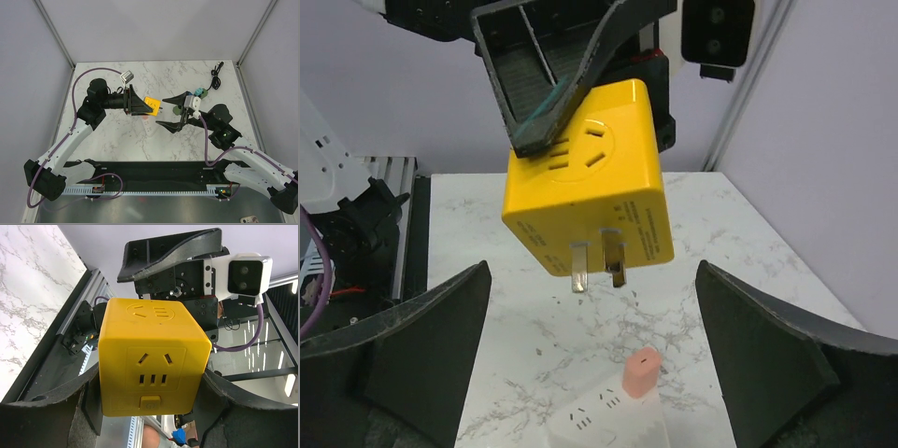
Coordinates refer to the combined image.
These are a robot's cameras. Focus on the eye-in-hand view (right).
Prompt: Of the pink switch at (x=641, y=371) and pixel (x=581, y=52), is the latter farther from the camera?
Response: no

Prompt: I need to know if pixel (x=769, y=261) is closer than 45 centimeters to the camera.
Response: no

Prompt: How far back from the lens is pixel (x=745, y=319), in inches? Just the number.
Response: 4.0

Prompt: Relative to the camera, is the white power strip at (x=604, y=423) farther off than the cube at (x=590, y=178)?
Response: yes

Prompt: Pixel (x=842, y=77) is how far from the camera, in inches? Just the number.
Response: 25.3

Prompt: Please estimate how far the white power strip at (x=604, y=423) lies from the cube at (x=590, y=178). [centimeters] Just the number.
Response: 35.2

